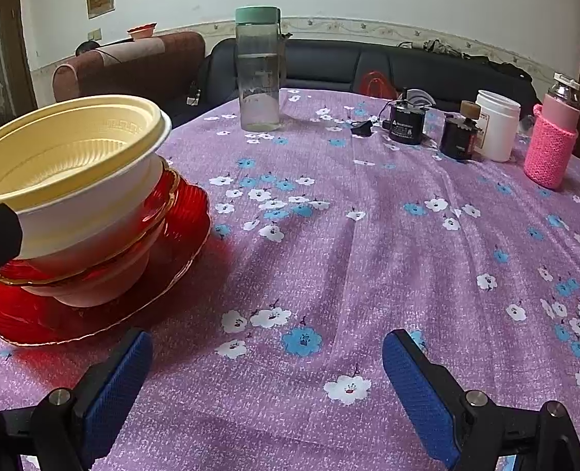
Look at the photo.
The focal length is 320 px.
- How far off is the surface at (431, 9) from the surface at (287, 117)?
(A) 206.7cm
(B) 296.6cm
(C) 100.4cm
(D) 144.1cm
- D
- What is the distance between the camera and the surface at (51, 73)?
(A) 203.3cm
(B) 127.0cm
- A
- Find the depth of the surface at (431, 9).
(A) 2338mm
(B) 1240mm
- B
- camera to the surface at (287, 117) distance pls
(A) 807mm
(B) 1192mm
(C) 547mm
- C
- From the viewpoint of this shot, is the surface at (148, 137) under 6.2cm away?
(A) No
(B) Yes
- A
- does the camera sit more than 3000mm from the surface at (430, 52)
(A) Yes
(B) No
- B
